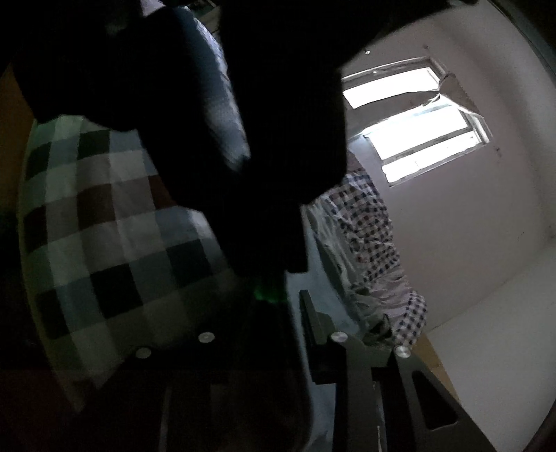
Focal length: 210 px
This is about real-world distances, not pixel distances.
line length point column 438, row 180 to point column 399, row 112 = 56.8 cm.
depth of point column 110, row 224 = 9.2 cm.
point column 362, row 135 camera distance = 132.8 cm.
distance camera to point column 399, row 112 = 111.7 cm.
